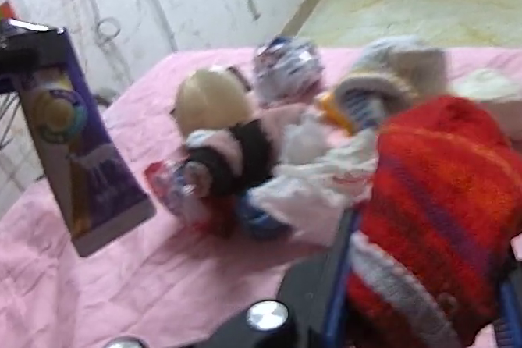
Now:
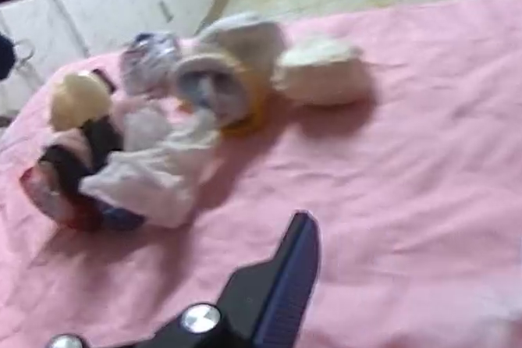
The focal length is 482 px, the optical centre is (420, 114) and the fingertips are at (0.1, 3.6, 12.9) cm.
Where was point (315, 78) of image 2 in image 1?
[493, 114]
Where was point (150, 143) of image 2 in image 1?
[309, 157]
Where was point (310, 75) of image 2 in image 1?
[489, 110]
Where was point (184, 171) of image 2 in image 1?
[346, 190]
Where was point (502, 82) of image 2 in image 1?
out of view
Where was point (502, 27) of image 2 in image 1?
out of view
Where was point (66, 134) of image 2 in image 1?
[216, 135]
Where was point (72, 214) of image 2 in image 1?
[206, 216]
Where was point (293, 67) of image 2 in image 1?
[473, 100]
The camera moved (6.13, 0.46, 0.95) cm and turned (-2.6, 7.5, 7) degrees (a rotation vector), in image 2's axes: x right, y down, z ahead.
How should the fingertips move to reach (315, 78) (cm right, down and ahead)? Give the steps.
Match in image 1: (493, 114)
Lens distortion: small
Corrected for the turn = (493, 114) rotated by (2.6, -7.5, -7) degrees = (428, 87)
Parallax in x = 428 − 315 = 113 px
Pixels from centre = 428 − 420 = 8 px
Depth = (focal length × move right − pixels from centre × move ahead) ÷ parallax = (482 × 6.13 − 8 × 0.95) ÷ 113 = (2954.66 − 7.6) ÷ 113 = 2947.06 ÷ 113 = 26.1 cm
Right of the camera = (x − centre x) × depth ÷ focal length = (315 − 420) × 26.1 ÷ 482 = -5.7 cm
Down from the camera = (y − centre y) × depth ÷ focal length = (78 − 114) × 26.1 ÷ 482 = -1.9 cm
Offset = (right, down, depth) − fingertips = (-5.7, -1.9, 26.1) − (0.1, 3.6, 12.9) = (-5.8, -5.5, 13.2) cm
If I closed now, would that point be between the fingertips? no
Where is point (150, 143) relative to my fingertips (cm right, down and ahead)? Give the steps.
Match in image 1: (309, 157)
Lens distortion: too large to triangulate
Estimated depth ≈ 23.9 cm
Right of the camera ≈ -15.1 cm
Down from the camera ≈ 1.6 cm
Offset = (right, down, depth) − fingertips = (-15.1, 1.6, 23.9) − (0.1, 3.6, 12.9) = (-15.2, -2.0, 11.0) cm
If I closed now, would that point be between the fingertips? no
